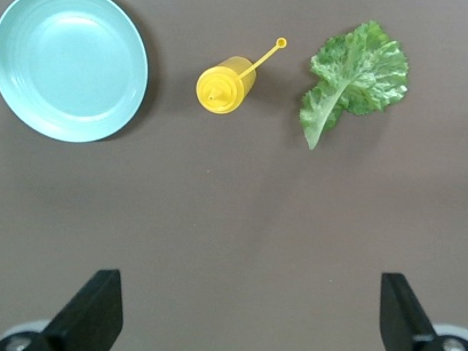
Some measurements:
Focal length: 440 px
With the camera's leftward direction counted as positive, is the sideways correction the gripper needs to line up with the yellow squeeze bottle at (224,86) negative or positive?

positive

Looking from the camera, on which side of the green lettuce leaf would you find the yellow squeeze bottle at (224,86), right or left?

left

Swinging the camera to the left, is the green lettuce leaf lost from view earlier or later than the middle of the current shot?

earlier

